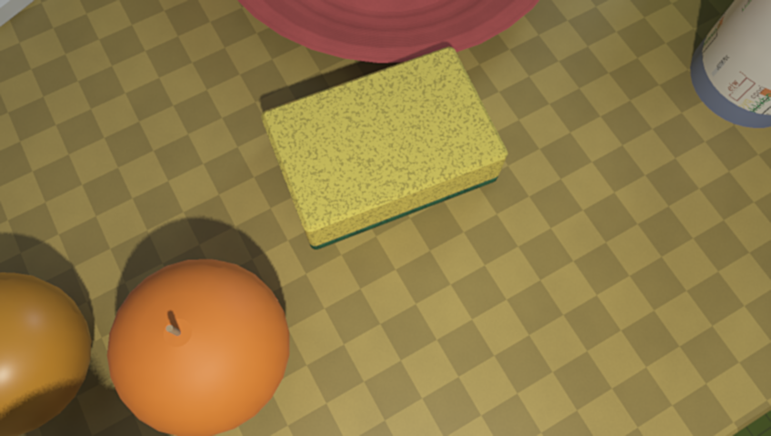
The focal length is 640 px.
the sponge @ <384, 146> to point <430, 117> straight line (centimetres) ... 3
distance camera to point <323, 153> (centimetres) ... 31
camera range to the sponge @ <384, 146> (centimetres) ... 31
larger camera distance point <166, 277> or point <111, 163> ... point <111, 163>
